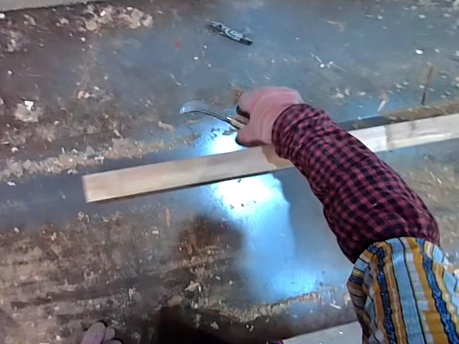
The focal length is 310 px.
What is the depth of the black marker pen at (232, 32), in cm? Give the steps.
Opposite edges: (209, 23), (252, 43)
Physical size parallel to the image plane ≈ 9.0 cm
Size in pixels = √((252 - 209)² + (43 - 23)²) = 47 px
Depth = focal length · physical size / size in pixels = 310 · 9.0 / 47 = 59.4 cm
